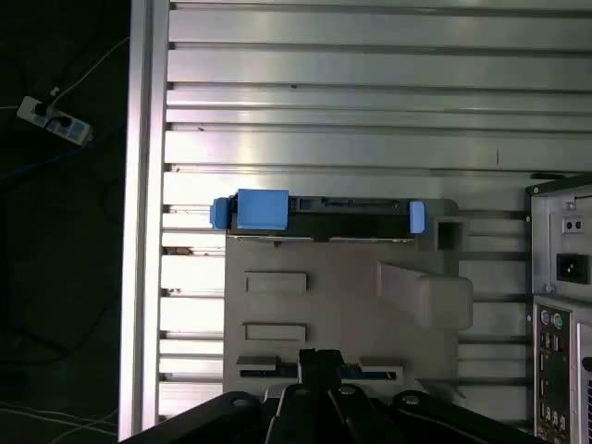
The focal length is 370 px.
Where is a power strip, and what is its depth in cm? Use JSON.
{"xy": [55, 121], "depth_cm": 116.7}
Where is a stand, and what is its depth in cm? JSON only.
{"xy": [343, 305], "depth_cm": 33.9}
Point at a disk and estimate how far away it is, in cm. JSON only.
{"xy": [343, 210], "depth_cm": 19.5}
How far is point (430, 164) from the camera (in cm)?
35.2
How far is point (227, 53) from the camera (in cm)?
35.6
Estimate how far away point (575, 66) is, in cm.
35.4
